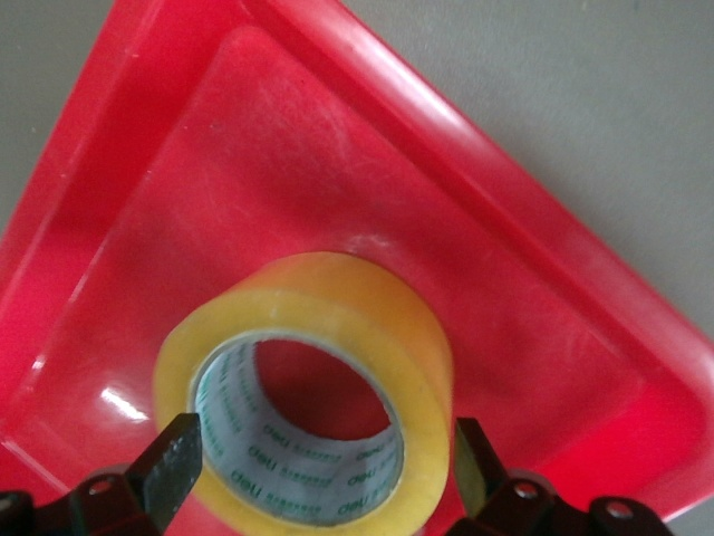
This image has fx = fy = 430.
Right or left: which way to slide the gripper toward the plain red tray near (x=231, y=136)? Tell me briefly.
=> Hmm, left.
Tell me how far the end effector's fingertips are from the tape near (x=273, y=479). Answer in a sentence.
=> It measures 4.0 centimeters.
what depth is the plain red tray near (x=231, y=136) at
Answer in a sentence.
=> The camera is 17.8 centimeters from the plain red tray near (x=231, y=136).
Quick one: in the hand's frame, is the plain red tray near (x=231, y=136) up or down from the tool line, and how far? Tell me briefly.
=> A correction of 11.2 centimeters up.
